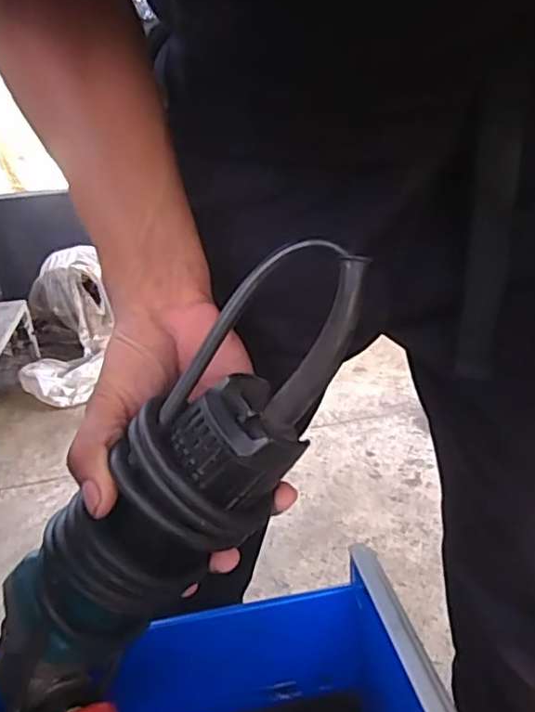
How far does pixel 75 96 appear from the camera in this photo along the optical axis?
376 millimetres

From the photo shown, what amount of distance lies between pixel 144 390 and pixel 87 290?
1842 millimetres

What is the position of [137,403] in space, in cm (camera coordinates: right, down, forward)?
(-7.1, 2.6, 34.1)

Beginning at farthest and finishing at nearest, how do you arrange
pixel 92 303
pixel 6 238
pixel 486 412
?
pixel 6 238 → pixel 92 303 → pixel 486 412

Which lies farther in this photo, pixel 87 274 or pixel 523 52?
pixel 87 274

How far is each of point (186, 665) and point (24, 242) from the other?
208.8 centimetres

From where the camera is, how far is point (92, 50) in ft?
1.221

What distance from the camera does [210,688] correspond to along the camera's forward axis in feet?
1.666

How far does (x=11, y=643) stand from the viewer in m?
0.353

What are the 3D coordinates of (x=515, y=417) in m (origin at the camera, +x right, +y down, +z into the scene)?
(0.172, 0.043, 0.442)

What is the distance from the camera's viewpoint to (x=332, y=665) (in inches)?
19.80

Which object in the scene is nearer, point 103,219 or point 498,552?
point 103,219

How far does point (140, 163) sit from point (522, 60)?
22.8 centimetres

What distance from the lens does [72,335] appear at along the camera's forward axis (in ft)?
7.004

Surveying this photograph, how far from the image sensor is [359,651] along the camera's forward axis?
1.625 ft

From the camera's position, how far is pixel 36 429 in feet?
5.537

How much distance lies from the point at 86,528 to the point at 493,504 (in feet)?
0.999

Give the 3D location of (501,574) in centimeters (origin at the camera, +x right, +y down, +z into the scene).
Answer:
(17.8, 16.7, 47.7)

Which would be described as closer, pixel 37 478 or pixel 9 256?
pixel 37 478

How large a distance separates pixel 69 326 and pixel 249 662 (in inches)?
70.16

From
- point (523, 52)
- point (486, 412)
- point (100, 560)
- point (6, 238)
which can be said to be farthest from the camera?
point (6, 238)

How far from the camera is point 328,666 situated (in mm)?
504
